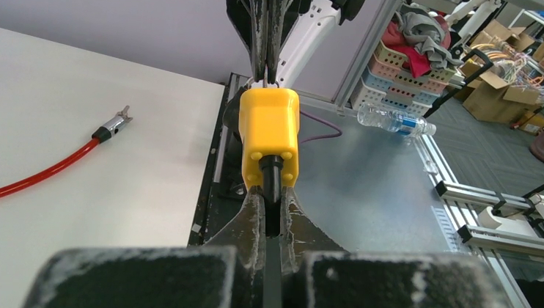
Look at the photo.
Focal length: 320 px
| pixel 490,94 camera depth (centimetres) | 300 |
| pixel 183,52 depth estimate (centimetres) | 79 |
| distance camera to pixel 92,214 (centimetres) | 45 |
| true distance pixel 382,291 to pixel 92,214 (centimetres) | 50 |
